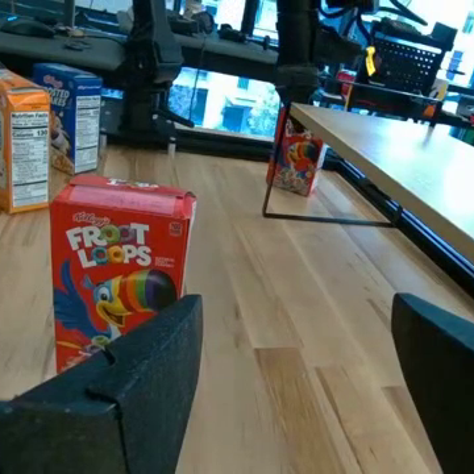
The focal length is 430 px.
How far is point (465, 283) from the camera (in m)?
0.500
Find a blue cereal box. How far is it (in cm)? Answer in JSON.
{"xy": [74, 86], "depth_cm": 50.0}
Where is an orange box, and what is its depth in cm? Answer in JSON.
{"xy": [12, 103], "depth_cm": 38.2}
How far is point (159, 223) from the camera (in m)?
0.229
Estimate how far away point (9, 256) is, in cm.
37.0
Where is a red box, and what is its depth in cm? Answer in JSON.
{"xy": [120, 221], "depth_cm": 22.7}
